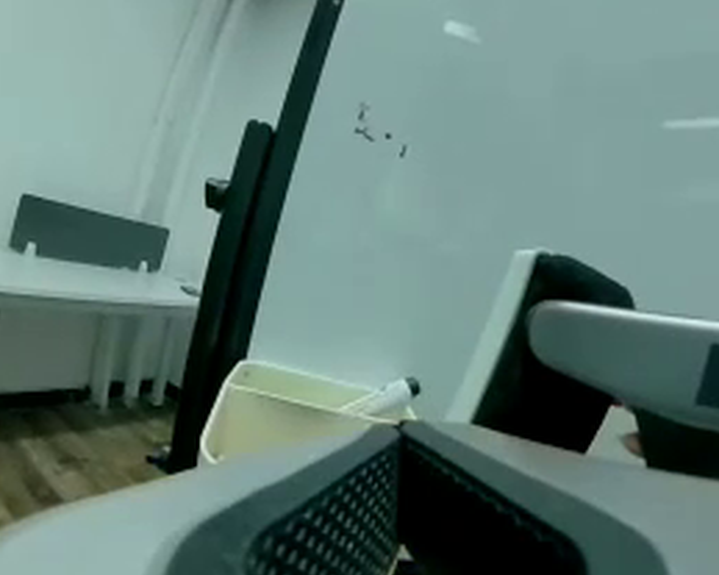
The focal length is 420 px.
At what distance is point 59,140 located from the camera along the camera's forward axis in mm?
1654

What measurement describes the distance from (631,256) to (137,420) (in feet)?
8.001

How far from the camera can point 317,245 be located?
300 mm

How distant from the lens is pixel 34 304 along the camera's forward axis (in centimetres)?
121.6

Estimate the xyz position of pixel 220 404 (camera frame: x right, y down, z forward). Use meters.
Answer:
(-0.078, 0.067, 0.232)

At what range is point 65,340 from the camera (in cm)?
194.8

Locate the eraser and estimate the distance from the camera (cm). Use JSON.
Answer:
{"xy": [531, 404], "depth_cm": 15.5}

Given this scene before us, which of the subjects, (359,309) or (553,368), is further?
(359,309)

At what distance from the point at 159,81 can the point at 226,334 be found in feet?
7.536

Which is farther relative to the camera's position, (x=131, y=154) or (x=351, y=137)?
(x=131, y=154)

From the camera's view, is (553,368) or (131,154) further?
(131,154)

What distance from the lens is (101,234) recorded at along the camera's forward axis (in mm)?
1919

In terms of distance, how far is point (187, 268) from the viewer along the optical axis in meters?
2.327

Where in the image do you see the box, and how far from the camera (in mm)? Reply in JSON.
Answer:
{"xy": [295, 404], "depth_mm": 257}

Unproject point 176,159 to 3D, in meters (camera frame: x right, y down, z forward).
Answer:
(-1.067, -0.716, 2.244)

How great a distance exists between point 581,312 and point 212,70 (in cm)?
259.3

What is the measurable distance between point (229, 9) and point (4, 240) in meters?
1.783

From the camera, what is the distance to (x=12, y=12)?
4.064ft

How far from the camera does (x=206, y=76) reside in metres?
2.193
